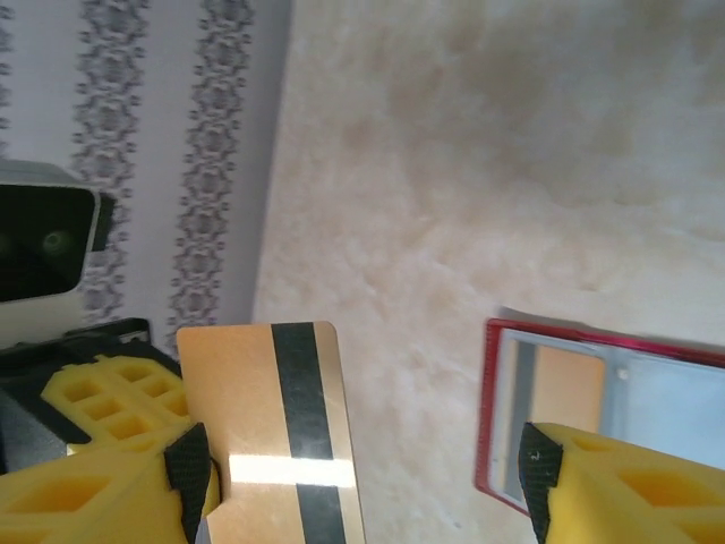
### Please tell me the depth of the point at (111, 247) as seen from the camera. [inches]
I'd estimate 23.3 inches.

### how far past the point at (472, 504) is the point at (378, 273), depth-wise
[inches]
Depth difference is 4.1 inches.

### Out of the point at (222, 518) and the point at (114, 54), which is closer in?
The point at (222, 518) sits closer.

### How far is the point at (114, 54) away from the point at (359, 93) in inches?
Looks like 13.5 inches.

